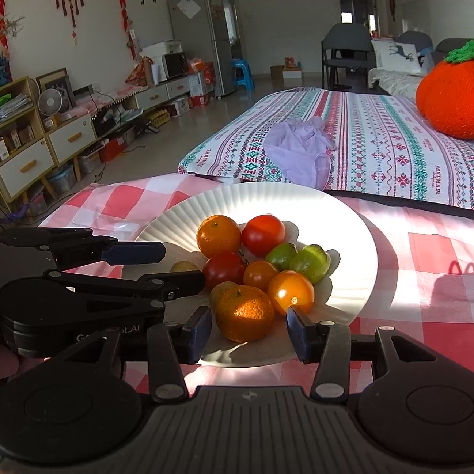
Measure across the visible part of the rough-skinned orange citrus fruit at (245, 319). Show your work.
Real span: about 3.5 cm
Opposite edges: (238, 286), (250, 340)
Span in the image = sqrt((250 - 238)^2 + (340 - 286)^2) = 55 px
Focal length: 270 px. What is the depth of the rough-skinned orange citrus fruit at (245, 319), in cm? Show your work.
Distance = focal length * real span / span in the image = 270 * 3.5 / 55 = 17.2 cm
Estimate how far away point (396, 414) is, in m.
0.044
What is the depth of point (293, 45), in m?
3.525
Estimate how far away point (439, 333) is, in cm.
17.3
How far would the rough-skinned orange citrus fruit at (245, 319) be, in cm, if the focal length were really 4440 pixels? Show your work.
Distance = focal length * real span / span in the image = 4440 * 3.5 / 55 = 282.5 cm
